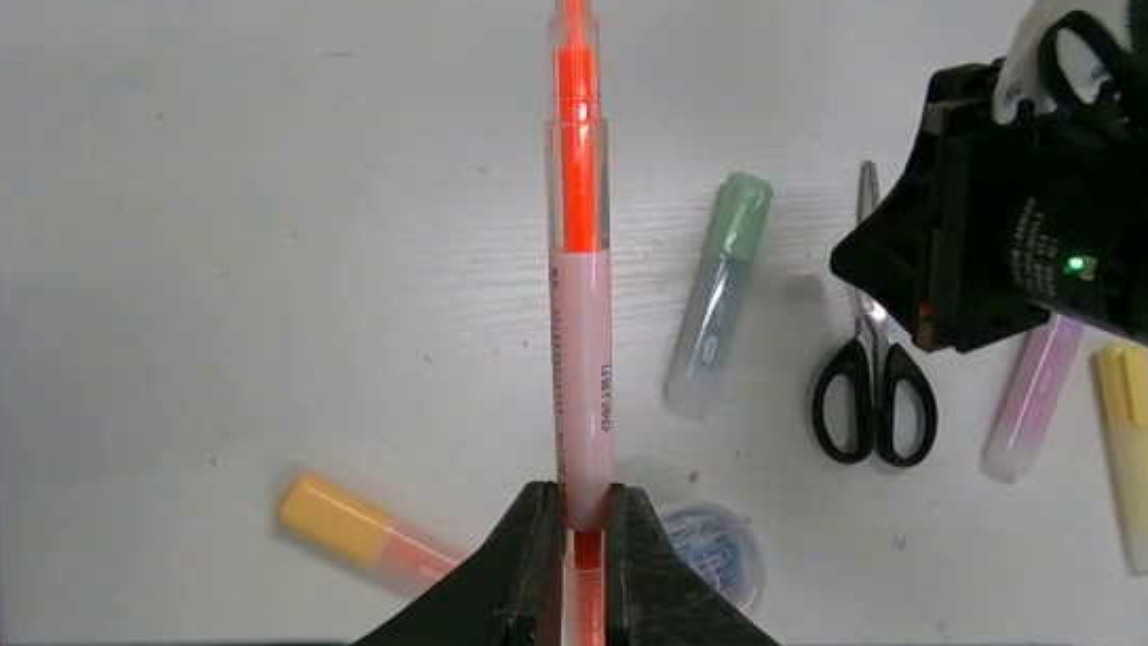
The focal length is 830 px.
1. Which way should the wrist camera pan, left or right, to bring the pink highlighter at (1051, 345) to the middle of the image?
A: right
B: left
A: right
2. If this image loads line by line from the top down, which of the scissors or the green highlighter at (741, 199) appears on screen first?
A: the green highlighter
B: the scissors
A: the green highlighter
3. If you pan a magnifier downward starting at the photo's top edge, which of the pink highlighter at (1051, 345) or the green highlighter at (741, 199) does it pass over first?
A: the green highlighter
B: the pink highlighter
A: the green highlighter
4. In standard image pixel coordinates, would the check x(the green highlighter at (741, 199)) < x(the pink highlighter at (1051, 345)) pass?
A: no
B: yes
B: yes
